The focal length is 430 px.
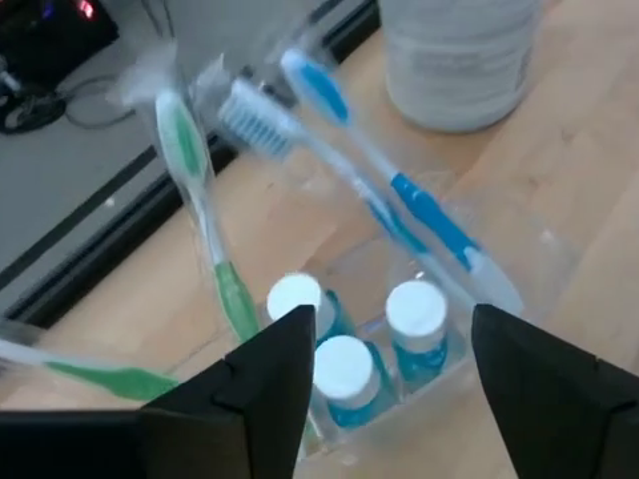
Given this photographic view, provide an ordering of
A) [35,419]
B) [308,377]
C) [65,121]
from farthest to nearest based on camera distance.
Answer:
[65,121] → [308,377] → [35,419]

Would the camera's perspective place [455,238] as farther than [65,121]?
No

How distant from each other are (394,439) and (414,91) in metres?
0.224

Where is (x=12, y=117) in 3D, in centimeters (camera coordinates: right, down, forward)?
(-131.2, -52.3, 194.6)

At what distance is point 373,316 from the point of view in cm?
25.4

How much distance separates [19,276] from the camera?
1492 millimetres

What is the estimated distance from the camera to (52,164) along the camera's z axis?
1.757 m

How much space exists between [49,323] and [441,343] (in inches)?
10.44

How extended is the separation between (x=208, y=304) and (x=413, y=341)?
0.558 ft

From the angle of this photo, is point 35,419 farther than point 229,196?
No

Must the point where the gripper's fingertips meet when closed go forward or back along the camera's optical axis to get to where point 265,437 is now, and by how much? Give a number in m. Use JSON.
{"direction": "back", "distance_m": 0.040}

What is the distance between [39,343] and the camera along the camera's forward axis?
0.971 ft

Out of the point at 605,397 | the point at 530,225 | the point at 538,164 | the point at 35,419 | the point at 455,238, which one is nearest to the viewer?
the point at 35,419

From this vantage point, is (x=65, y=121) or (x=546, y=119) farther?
(x=65, y=121)

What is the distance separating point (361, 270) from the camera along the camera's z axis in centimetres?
27.3

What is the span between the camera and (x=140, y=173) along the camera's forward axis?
162.9 cm

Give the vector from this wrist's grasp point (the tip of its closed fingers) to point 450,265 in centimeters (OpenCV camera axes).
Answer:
(4.3, -0.8, 8.9)

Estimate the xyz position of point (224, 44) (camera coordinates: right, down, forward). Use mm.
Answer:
(-418, -865, 1950)

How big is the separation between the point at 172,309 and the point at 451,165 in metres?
0.214

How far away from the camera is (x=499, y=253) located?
0.259 meters

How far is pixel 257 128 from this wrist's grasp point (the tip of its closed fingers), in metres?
0.078

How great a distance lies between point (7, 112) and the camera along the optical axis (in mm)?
1972

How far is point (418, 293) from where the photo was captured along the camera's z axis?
156 millimetres

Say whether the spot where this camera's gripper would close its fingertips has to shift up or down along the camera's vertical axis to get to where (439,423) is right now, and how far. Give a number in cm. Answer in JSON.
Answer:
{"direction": "down", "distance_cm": 7.5}

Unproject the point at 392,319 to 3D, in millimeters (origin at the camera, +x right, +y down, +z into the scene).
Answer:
(26, 29, 153)

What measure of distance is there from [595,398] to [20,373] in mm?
330

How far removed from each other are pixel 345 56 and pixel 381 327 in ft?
0.840
